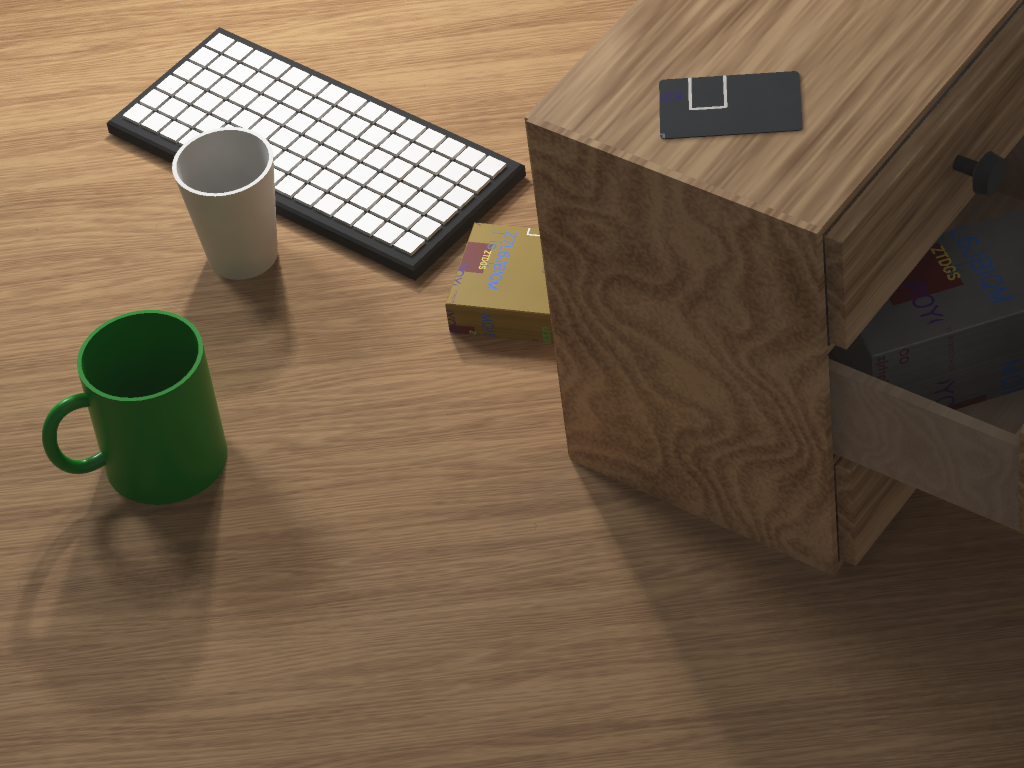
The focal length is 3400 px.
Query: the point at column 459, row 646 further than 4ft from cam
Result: yes
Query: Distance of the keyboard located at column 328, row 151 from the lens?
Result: 8.2ft
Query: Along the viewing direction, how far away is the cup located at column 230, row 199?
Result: 7.8ft
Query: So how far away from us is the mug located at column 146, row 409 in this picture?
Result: 7.3ft
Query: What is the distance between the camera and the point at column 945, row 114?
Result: 6.7ft
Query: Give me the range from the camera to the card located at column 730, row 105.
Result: 6.8ft
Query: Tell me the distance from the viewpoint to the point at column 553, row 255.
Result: 7.1ft
